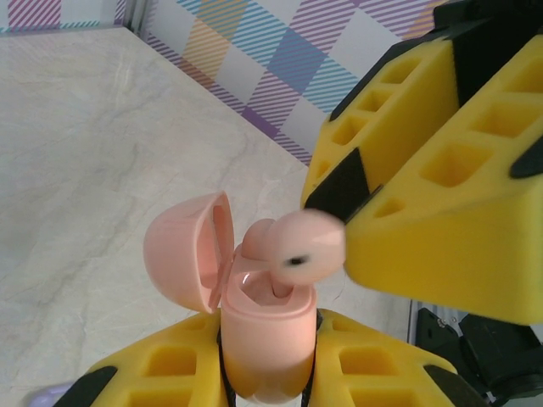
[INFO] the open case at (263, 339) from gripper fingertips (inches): 1.3
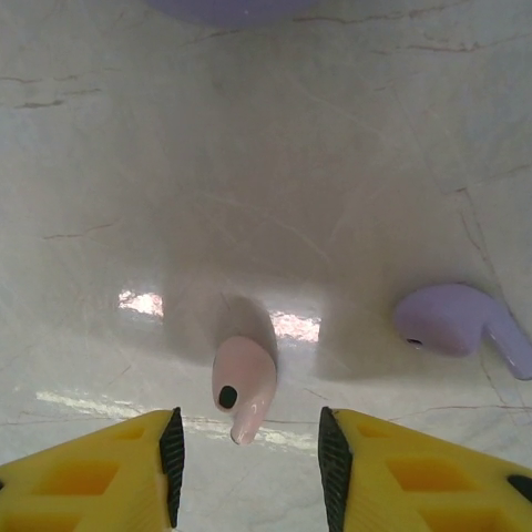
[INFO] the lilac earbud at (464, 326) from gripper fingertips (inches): 1.9
